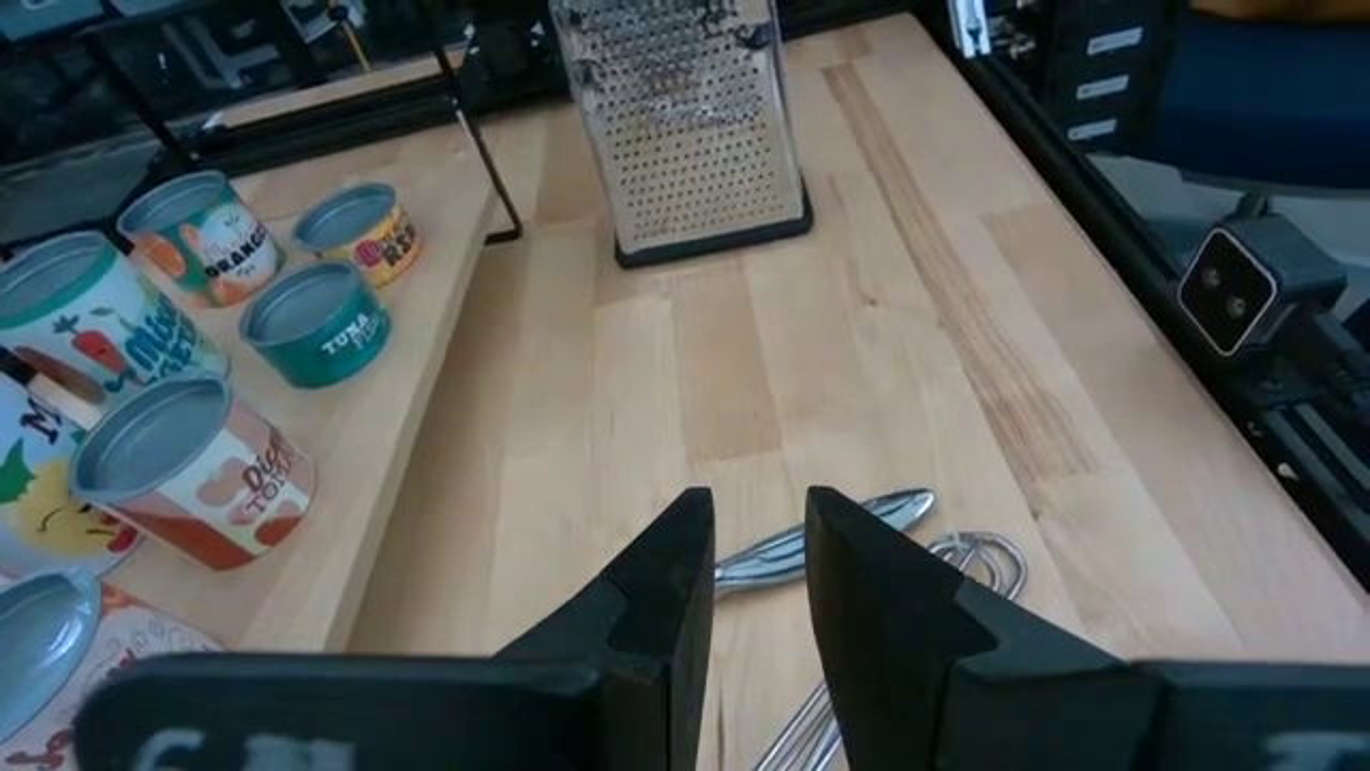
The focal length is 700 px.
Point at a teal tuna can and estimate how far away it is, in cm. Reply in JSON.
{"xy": [315, 320], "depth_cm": 34.9}
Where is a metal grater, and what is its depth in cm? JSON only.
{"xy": [673, 61], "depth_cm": 35.9}
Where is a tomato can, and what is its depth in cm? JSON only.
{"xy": [187, 467], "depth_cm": 25.3}
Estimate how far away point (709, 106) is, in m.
0.376
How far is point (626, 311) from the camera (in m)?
0.417
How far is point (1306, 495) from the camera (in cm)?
26.8
